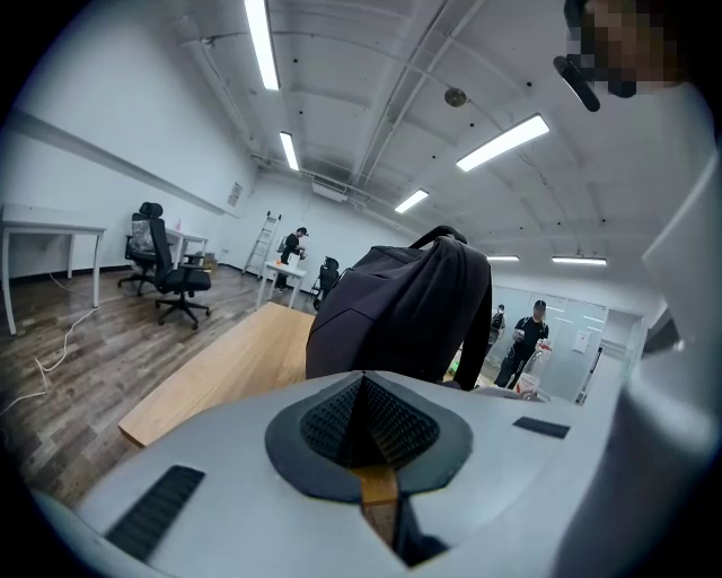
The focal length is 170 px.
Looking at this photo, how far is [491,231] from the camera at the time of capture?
4187 millimetres

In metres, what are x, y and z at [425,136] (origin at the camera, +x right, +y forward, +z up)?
(1.061, 2.163, 2.522)

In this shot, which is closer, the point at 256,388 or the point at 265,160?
the point at 256,388

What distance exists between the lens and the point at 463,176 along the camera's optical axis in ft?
9.061

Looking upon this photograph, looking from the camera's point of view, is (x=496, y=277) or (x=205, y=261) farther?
(x=496, y=277)

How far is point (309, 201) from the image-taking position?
4331 mm

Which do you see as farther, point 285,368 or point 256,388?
point 285,368

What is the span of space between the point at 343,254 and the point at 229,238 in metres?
3.207

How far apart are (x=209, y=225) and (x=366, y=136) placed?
12.278 feet

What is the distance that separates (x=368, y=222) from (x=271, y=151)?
10.425 feet

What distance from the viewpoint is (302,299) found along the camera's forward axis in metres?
3.865

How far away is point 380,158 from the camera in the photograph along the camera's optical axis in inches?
123.62

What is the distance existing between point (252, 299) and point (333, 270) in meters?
1.602

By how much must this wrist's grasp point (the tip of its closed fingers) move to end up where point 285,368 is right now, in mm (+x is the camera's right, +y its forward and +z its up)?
(-209, 298, -160)

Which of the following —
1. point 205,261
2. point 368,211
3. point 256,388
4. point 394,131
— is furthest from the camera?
point 368,211

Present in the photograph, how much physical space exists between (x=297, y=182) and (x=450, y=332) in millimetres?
5369

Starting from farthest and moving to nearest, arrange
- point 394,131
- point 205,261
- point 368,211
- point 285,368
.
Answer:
point 368,211, point 205,261, point 394,131, point 285,368

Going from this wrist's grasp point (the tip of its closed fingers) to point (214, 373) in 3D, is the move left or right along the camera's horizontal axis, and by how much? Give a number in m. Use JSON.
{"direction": "left", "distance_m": 0.316}

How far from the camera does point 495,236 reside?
4.290m

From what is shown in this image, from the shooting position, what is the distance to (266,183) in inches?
157.87

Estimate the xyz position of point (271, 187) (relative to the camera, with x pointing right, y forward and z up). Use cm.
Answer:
(-252.6, 405.8, 282.3)

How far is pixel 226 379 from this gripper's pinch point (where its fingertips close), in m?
0.358

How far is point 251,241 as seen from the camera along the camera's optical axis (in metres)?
4.089

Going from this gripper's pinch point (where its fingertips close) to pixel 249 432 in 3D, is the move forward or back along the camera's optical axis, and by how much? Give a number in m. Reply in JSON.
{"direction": "back", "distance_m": 0.062}

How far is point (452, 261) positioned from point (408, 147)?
3553 millimetres

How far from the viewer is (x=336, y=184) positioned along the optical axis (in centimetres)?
402.1

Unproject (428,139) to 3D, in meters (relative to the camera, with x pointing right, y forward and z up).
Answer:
(1.119, 2.223, 2.514)
